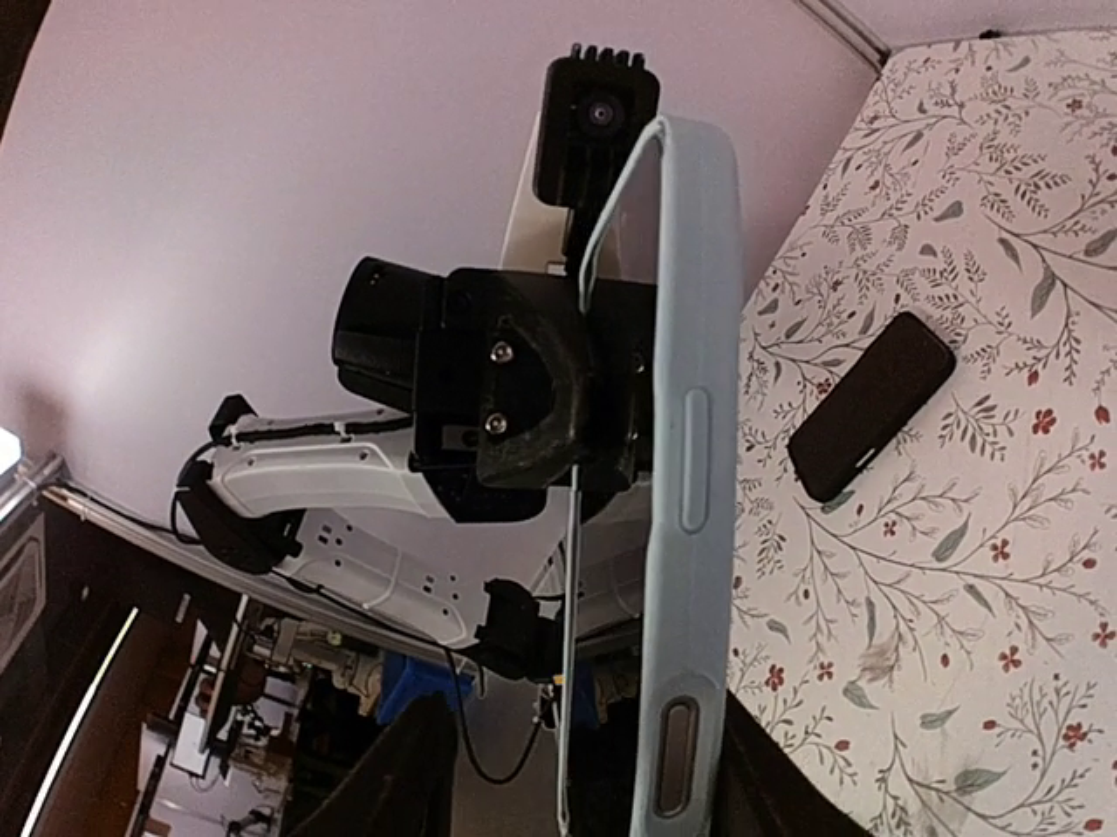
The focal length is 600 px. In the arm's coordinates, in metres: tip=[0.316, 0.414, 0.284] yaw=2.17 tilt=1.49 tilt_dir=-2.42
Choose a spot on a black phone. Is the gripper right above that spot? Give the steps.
Black phone: pixel (904, 365)
Spot straight below the gripper: (1063, 773)
Gap right in the image ≈ 0.055 m (measured parallel to the ground, though from here the point appears left of the landing spot)
Gap up in the image ≈ 0.281 m
Image right, in the arm's axes = (cos(yaw), sin(yaw)) = (cos(2.17), sin(2.17)) = (-0.564, 0.826)
Image up, in the arm's axes = (-sin(yaw), cos(yaw)) = (-0.826, -0.564)
Move = gap right × image right + gap up × image up = 0.055 × (-0.564, 0.826) + 0.281 × (-0.826, -0.564) = (-0.263, -0.113) m
Target = tip + move = (0.316, 0.414) + (-0.263, -0.113) = (0.053, 0.301) m
Distance to move = √((-0.263)² + (-0.113)²) = 0.286 m
Lined up (within 0.02 m)? 0.286 ≥ 0.02, so no
